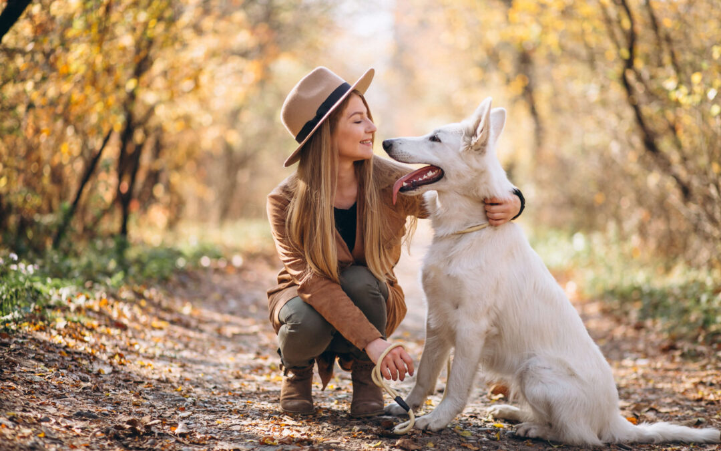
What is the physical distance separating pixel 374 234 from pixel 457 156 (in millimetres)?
652

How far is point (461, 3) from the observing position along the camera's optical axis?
1219cm

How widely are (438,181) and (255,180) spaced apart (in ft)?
48.1

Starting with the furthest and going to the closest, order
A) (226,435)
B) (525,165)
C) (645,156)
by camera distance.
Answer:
1. (525,165)
2. (645,156)
3. (226,435)

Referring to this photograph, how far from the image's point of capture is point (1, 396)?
2676mm

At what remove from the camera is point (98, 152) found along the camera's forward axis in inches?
273

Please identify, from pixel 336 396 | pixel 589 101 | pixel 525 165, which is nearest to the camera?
pixel 336 396

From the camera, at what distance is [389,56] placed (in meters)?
25.3

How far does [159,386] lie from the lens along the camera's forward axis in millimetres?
3568

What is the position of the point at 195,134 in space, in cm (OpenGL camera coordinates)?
(-318, 176, -1095)

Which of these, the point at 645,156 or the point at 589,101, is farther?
the point at 589,101

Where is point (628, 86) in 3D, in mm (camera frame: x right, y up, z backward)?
(3266, 1692, -6898)

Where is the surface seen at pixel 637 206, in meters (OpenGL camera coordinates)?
(4.41, 0.30, -8.99)

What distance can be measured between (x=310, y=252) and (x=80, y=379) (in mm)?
1543

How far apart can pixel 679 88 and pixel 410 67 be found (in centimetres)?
2059

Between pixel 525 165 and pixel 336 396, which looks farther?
pixel 525 165

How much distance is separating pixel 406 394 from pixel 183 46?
6.27m

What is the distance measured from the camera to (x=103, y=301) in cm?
493

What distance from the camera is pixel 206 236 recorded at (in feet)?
36.3

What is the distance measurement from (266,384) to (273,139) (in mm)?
12458

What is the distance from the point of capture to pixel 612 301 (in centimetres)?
741

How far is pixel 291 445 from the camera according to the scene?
2.79 meters

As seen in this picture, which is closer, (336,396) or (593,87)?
(336,396)
